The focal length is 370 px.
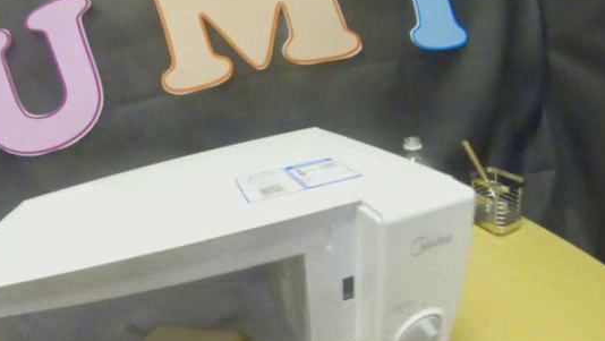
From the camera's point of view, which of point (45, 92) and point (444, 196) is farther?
point (45, 92)

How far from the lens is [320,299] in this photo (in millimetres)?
244

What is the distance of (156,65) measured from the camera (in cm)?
53.7

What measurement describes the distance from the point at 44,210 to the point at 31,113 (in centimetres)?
31.2

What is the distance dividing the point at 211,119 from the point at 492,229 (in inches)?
21.39

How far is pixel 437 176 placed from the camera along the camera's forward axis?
0.266 metres

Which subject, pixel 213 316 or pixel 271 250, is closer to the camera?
pixel 271 250

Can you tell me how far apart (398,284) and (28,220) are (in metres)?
0.349

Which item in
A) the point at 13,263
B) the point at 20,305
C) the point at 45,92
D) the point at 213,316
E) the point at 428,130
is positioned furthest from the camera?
the point at 428,130

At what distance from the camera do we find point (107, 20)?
1.606 ft

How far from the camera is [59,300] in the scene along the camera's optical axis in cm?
17.7

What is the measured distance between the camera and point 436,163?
0.741 m

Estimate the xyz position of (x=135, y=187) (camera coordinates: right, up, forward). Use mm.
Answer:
(-168, -17, 340)

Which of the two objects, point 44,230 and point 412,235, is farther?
point 44,230

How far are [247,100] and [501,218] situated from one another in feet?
1.649

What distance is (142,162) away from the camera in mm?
575

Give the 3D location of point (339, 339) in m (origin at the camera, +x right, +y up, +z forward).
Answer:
(0.037, -0.148, 0.260)

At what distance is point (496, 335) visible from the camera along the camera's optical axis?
0.362m

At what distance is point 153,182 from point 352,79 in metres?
0.433

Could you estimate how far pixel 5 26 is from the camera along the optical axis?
43.4cm

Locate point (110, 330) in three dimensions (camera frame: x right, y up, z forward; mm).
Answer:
(-226, -219, 353)

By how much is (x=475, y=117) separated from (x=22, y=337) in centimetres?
88.9

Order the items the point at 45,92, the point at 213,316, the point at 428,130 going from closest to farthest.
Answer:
the point at 213,316 → the point at 45,92 → the point at 428,130
